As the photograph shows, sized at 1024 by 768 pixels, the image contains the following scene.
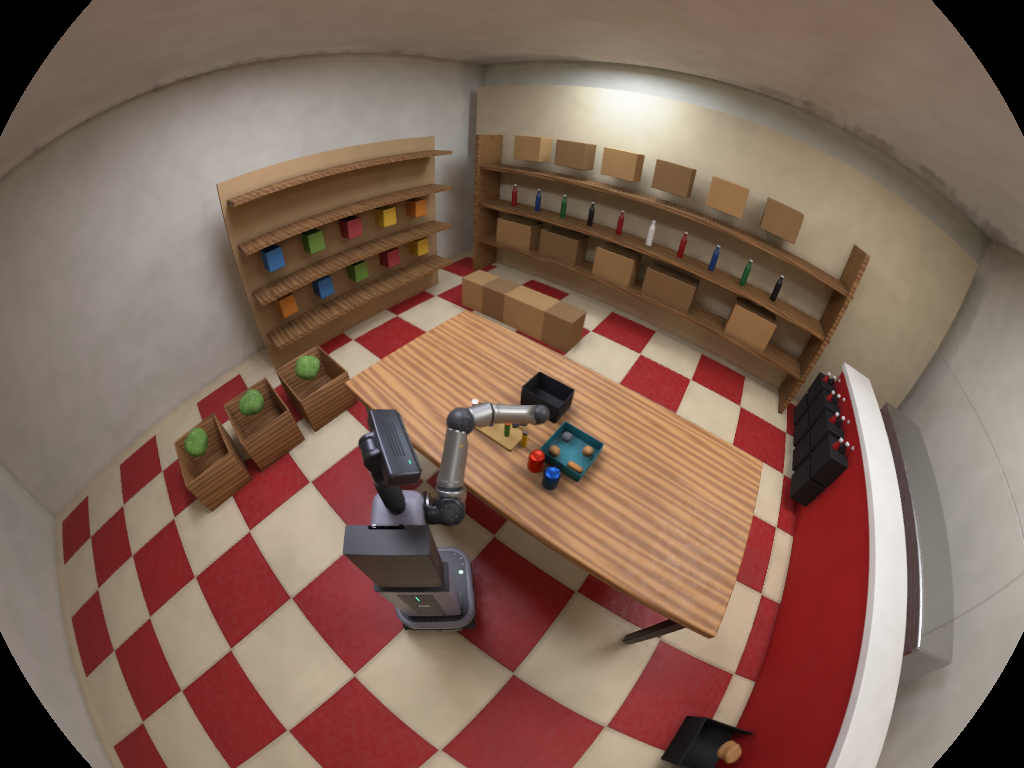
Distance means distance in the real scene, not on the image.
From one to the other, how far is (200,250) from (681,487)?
403.0 centimetres

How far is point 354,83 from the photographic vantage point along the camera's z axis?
2331 millimetres

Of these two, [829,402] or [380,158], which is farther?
[380,158]

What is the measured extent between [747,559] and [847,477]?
934 mm

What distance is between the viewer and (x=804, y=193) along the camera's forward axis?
6.557 ft

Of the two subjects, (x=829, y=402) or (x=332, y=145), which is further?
(x=332, y=145)

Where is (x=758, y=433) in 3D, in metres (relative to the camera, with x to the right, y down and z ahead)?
(2.342, 0.470, 2.652)

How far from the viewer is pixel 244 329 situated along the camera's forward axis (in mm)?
2829

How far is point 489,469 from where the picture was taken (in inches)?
52.41

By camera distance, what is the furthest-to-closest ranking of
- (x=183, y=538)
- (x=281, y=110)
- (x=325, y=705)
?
(x=281, y=110) → (x=183, y=538) → (x=325, y=705)

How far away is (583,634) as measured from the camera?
1.50 meters

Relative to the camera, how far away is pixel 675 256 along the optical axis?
304.7 cm

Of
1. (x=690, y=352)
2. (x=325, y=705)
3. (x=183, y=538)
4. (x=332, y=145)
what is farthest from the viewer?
(x=690, y=352)

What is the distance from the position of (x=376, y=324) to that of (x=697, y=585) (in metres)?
3.61

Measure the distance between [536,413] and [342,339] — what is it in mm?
2885

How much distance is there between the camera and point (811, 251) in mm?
2236

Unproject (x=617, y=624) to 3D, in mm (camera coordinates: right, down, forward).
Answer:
(594, 1355, 1539)

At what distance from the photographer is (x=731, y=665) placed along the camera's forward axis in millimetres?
1250

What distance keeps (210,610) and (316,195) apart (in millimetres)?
3319

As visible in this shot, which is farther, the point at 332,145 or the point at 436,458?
the point at 332,145

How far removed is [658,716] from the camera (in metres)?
1.09

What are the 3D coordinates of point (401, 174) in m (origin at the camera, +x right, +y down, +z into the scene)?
(-1.142, -2.164, 2.961)

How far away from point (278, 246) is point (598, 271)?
318.4 cm
